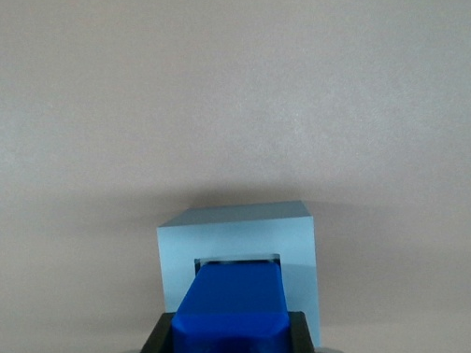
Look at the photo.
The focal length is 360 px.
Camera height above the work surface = 0.281 metres
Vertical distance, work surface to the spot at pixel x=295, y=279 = 0.079 metres
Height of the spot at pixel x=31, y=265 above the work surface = 0.000 metres
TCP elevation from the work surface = 0.133 metres
